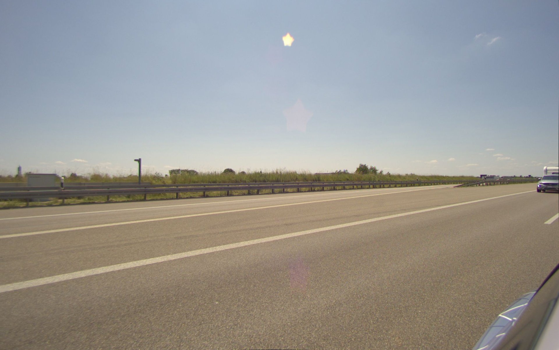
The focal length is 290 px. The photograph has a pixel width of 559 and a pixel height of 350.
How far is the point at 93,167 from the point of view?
18.6 metres

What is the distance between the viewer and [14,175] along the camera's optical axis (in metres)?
16.7

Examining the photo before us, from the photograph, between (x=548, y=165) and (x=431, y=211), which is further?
(x=548, y=165)

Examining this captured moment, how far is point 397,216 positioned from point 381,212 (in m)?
1.00

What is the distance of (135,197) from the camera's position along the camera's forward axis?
17.0 metres

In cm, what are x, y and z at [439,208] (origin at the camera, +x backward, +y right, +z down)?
(-1228, 696, 149)

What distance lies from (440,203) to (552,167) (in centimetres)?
2632

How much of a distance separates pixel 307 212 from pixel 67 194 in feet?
39.7

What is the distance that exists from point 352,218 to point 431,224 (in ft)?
7.44

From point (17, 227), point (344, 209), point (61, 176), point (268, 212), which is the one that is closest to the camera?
point (17, 227)

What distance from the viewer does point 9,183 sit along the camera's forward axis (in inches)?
628

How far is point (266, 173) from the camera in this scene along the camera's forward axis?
2878cm

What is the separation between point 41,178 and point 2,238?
1238 centimetres

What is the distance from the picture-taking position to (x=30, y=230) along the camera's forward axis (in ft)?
23.0

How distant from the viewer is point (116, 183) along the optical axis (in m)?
18.8

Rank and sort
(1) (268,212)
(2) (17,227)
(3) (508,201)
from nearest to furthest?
(2) (17,227) < (1) (268,212) < (3) (508,201)

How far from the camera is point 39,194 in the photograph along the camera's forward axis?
13608 mm

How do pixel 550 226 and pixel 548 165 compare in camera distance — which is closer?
pixel 550 226

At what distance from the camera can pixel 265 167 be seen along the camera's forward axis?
2908 centimetres

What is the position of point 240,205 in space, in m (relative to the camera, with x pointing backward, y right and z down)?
(-12.95, -1.57, 1.45)

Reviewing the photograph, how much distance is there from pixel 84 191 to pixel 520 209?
66.8 feet

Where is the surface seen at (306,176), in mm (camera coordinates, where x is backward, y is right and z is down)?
(-32397, 3465, 535)

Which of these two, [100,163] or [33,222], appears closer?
[33,222]
